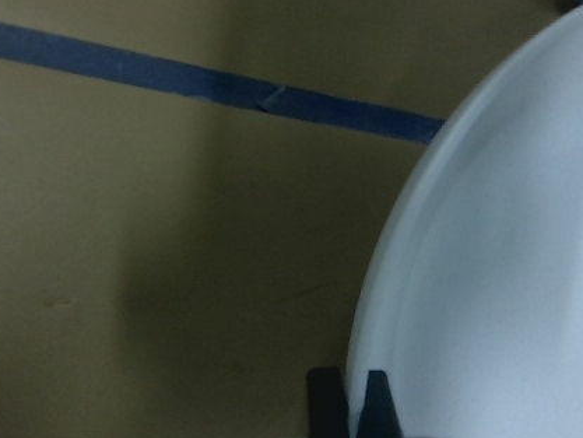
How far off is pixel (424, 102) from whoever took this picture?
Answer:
The camera is 22.6 centimeters from pixel (424, 102).
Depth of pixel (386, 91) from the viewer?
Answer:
22.0 centimeters from the camera.
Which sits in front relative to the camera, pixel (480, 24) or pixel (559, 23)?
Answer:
Pixel (559, 23), it seems.
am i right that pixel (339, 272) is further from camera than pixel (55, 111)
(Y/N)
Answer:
Y.
